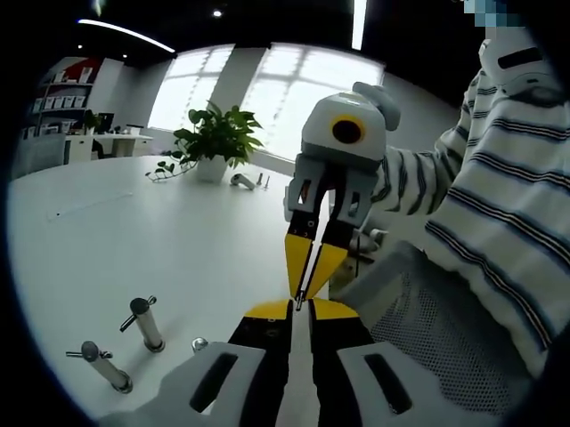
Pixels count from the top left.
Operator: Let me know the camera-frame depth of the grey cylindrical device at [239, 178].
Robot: 33.5 inches.
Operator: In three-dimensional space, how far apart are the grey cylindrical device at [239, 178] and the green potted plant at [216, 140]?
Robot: 8.9 inches.
